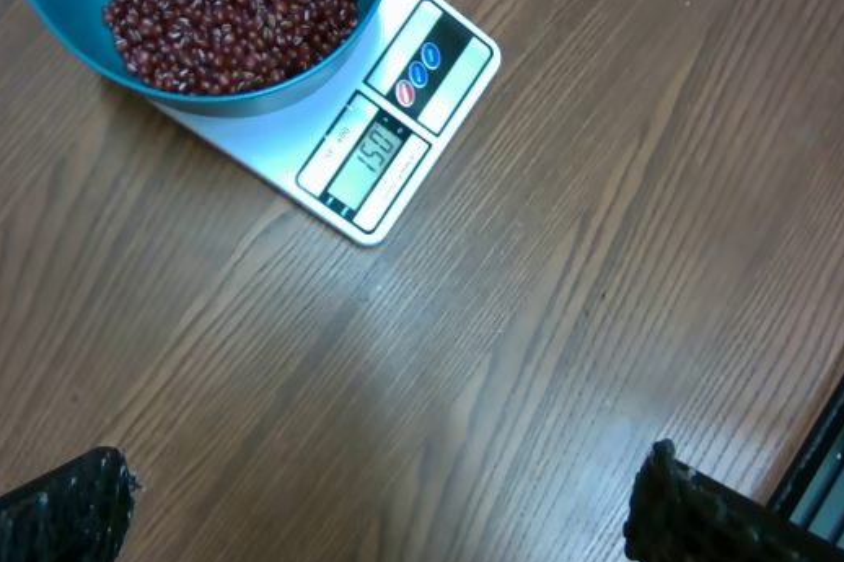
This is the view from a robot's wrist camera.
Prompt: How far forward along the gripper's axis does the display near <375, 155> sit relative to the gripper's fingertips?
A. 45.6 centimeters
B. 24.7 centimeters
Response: B.

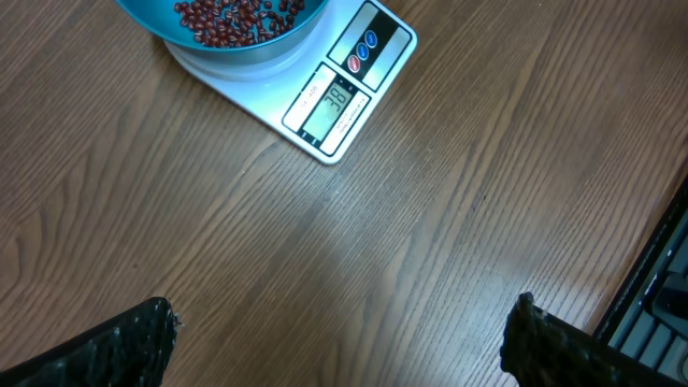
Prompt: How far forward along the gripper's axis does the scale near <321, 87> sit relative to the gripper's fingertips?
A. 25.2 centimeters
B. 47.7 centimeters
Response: A.

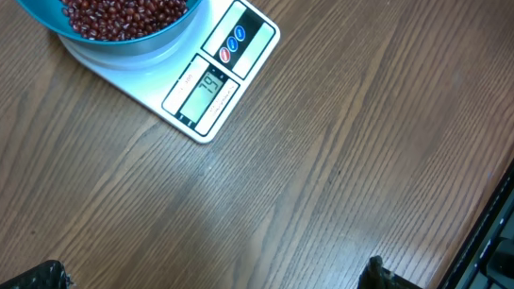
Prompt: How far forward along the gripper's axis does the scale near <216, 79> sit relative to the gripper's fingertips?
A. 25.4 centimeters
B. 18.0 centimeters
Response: A.

